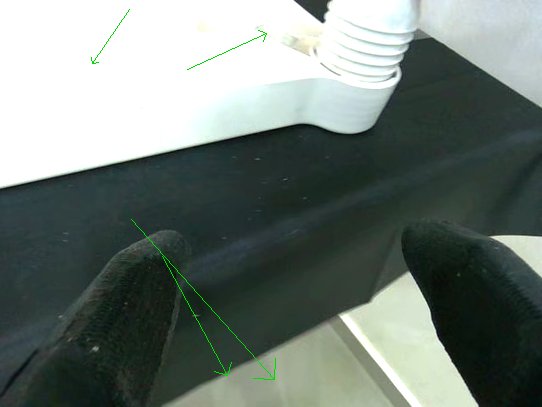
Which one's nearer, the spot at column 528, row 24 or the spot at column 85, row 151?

The spot at column 85, row 151.

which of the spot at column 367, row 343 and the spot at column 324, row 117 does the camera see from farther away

The spot at column 367, row 343.

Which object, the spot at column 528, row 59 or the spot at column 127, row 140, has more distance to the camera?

The spot at column 528, row 59.

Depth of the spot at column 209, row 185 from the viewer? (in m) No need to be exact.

0.17 metres.

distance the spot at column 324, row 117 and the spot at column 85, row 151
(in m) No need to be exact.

0.13 metres.

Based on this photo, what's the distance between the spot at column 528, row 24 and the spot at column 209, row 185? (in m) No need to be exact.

0.38 metres.

